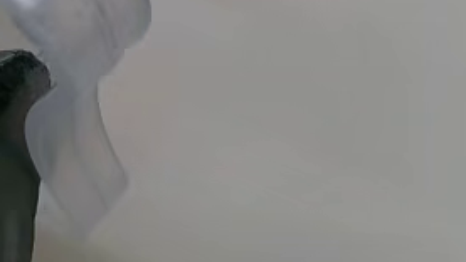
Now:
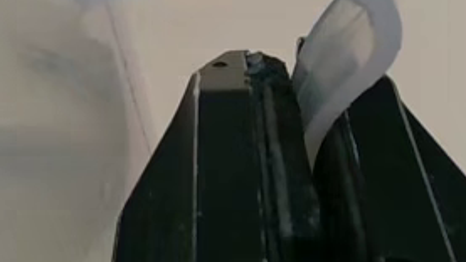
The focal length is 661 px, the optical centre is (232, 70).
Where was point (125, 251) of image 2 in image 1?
on the gripper
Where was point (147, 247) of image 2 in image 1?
on the gripper
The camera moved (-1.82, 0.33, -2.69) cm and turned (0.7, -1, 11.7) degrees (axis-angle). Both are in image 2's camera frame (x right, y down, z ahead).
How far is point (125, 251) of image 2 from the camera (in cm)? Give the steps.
Same point in image 1: it moves with the camera, so can't triangulate
Depth by eye ≈ 5.8 cm
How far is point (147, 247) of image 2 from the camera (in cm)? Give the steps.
Same point in image 1: it moves with the camera, so can't triangulate
Depth by eye ≈ 5.7 cm
